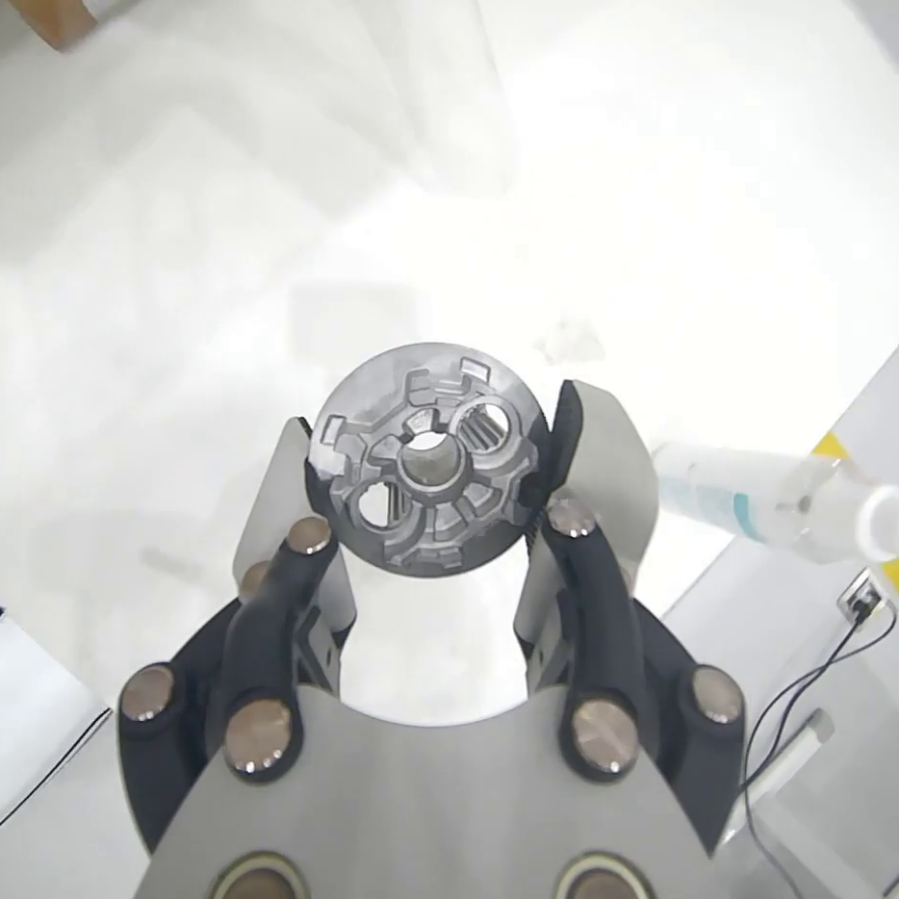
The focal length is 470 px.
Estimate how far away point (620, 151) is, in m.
0.254
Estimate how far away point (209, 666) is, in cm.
7.2
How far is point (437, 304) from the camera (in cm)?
24.1
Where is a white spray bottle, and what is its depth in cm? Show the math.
Pixel: (777, 504)
Opposite edges: (804, 557), (835, 458)
Apparent size = √((835 - 804)² + (557 - 458)²) = 104 px
Actual size ≈ 3.9 cm
Distance from the camera = focal length × actual size / apparent size = 470 × 3.9 / 104 = 17.6 cm
